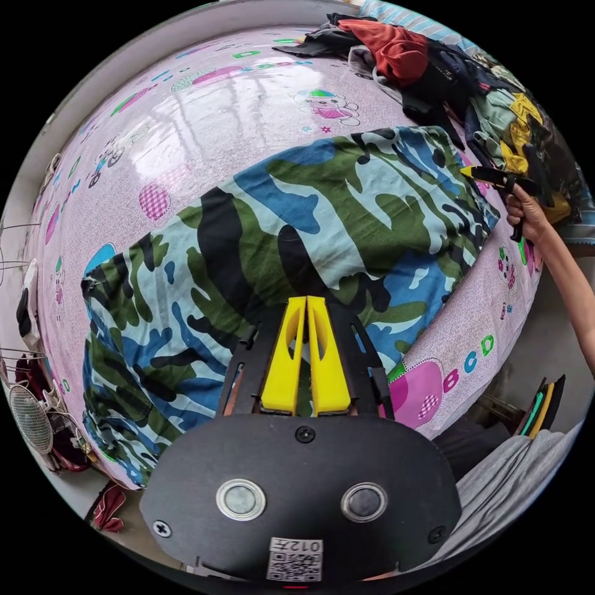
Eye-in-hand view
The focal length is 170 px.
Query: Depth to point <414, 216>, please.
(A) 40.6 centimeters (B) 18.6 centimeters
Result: B
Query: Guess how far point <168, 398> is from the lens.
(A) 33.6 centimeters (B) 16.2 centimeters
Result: B
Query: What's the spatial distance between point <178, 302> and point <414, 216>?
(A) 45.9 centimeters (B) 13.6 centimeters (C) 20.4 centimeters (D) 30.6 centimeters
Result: D
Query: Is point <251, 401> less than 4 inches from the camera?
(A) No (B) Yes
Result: B
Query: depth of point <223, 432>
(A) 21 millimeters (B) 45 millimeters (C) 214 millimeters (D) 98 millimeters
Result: B
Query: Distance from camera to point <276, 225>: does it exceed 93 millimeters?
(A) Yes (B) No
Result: A
